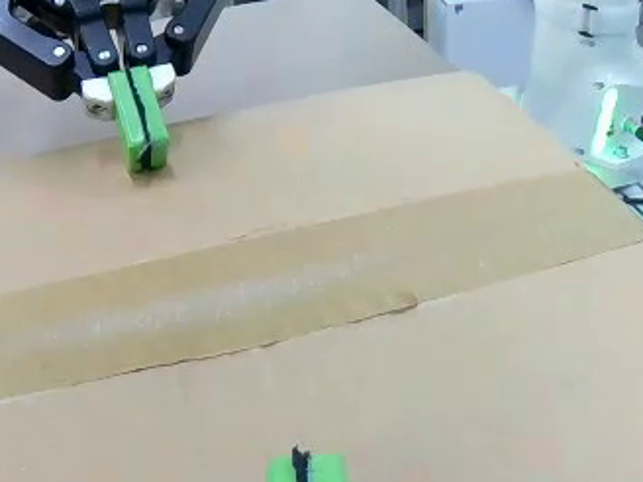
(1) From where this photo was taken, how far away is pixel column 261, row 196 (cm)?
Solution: roughly 25.8 centimetres
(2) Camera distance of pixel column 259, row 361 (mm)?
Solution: roughly 186 millimetres
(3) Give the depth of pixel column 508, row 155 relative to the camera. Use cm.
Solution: roughly 26.4 centimetres
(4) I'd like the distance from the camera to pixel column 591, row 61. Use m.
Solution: roughly 0.666 metres
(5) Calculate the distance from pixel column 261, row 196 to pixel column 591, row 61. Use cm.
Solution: roughly 52.8 centimetres
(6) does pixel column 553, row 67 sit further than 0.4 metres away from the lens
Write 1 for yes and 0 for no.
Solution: 1
